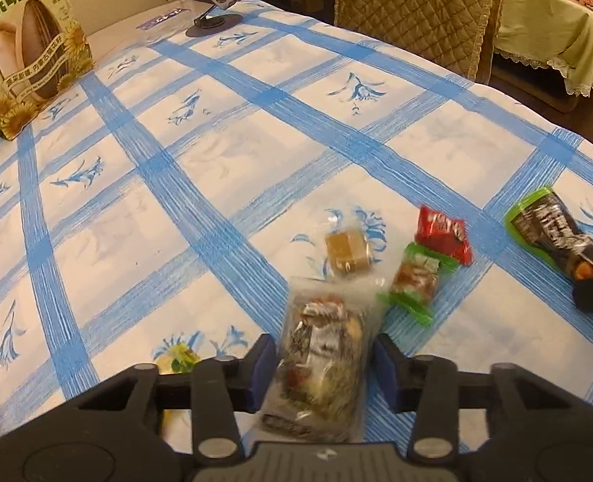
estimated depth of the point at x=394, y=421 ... 5.6 inches
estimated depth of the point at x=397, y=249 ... 7.7 inches
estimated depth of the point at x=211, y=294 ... 7.8 inches
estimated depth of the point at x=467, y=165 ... 9.0 inches
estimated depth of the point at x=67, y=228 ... 9.9 inches
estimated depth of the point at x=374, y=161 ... 9.5 inches
